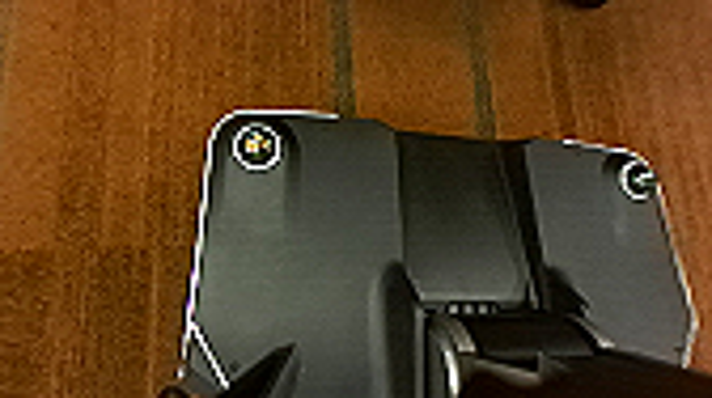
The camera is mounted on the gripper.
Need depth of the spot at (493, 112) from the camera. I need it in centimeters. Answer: Its depth is about 87.1 cm.
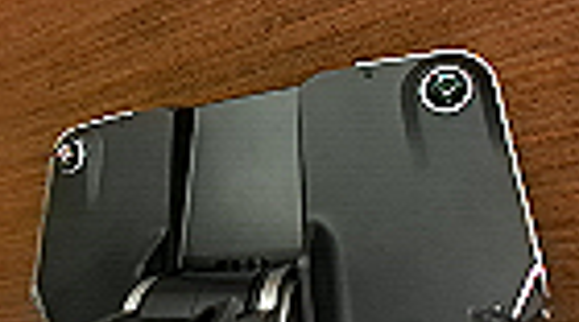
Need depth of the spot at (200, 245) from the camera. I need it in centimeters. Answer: Its depth is about 50.4 cm.
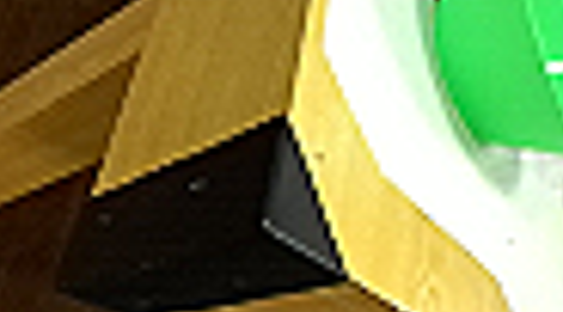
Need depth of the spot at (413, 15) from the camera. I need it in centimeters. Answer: Its depth is about 39.8 cm.
